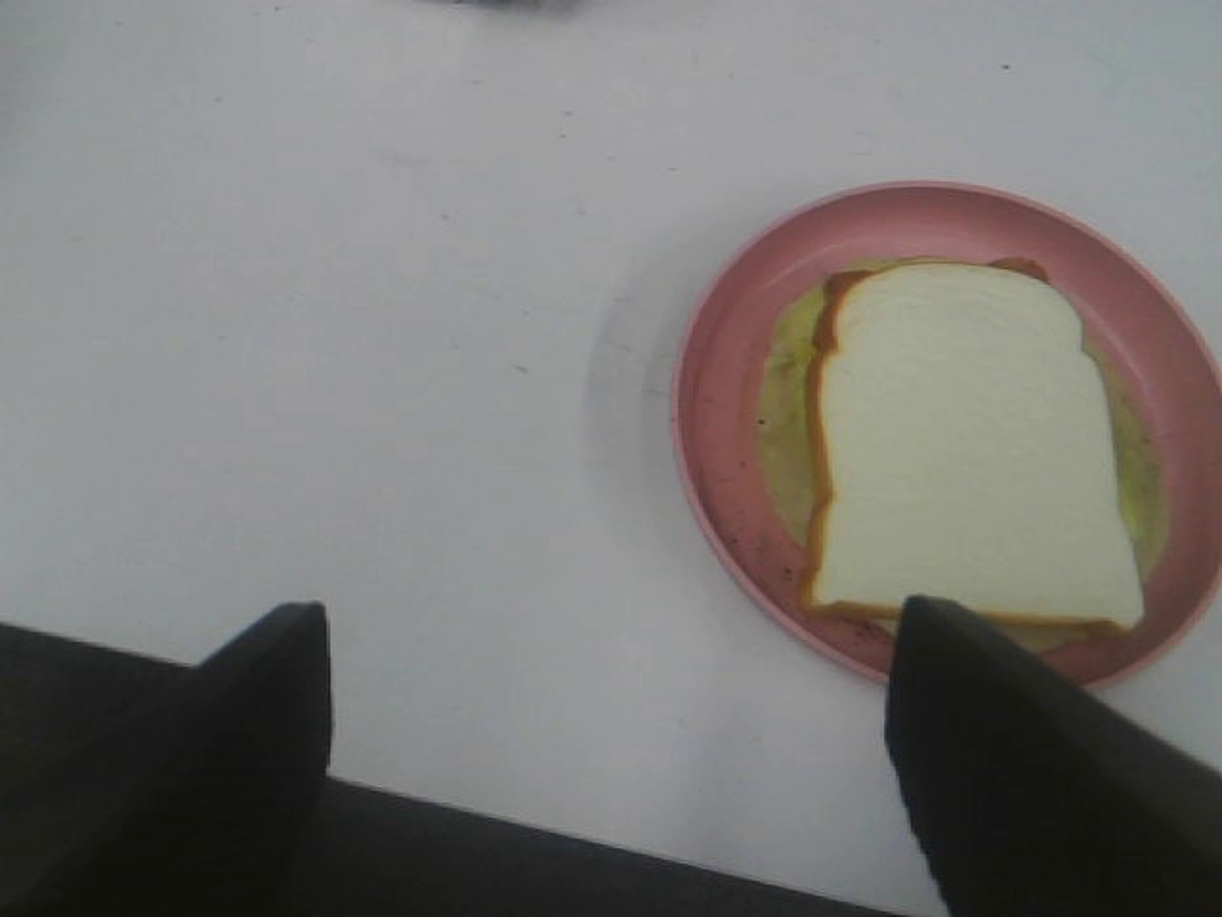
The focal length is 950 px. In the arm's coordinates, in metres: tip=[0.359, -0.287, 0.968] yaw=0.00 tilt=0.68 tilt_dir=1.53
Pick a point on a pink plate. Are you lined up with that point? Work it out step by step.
Pink plate: pixel (1135, 319)
Where the gripper would land if lowered straight down: (574, 708)
Offset right in the picture ≈ 0.225 m
Offset up in the picture ≈ 0.150 m
Picture right, in the arm's axes = (cos(yaw), sin(yaw)) = (cos(0.00), sin(0.00)) = (1.000, 0.000)
Picture up, in the arm's axes = (-sin(yaw), cos(yaw)) = (0.000, 1.000)
Move = offset right × picture right + offset up × picture up = 0.225 × (1.000, 0.000) + 0.150 × (0.000, 1.000) = (0.225, 0.150) m
Goal = tip + move = (0.359, -0.287) + (0.225, 0.150) = (0.584, -0.137) m
Length of the move = √(0.225² + 0.150²) = 0.270 m
Lined up (within 0.02 m)? 0.270 ≥ 0.02, so no
